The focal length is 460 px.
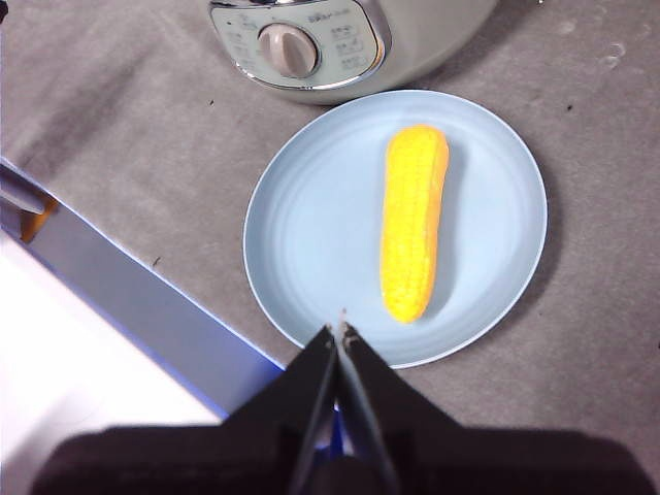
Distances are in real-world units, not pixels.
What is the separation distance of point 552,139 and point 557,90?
4.2 centimetres

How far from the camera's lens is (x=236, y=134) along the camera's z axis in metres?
0.408

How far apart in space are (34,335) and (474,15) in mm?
430

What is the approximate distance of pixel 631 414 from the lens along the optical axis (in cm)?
24.4

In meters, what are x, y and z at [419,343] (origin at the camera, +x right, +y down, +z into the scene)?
(0.049, 0.059, 0.282)

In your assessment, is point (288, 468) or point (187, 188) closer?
point (288, 468)

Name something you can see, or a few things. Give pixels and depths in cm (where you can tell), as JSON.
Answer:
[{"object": "light-blue plate", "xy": [300, 221], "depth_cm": 34.9}, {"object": "yellow-orange corn", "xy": [415, 219], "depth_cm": 28.8}, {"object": "sage-green steamer", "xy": [433, 25], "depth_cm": 30.8}, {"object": "blue strip", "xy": [135, 299]}]

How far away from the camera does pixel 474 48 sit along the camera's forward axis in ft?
1.205

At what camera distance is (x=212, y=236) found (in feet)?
1.219

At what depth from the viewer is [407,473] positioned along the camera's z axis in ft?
0.205

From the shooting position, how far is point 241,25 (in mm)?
311

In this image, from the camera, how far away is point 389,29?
0.299m

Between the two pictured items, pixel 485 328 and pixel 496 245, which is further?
pixel 496 245

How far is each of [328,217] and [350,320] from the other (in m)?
0.081

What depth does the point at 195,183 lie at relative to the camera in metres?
0.400

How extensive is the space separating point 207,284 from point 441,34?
0.245m

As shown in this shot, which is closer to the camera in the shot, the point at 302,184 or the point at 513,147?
the point at 513,147

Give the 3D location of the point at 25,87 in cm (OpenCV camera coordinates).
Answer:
(-35.9, -18.3, 53.4)
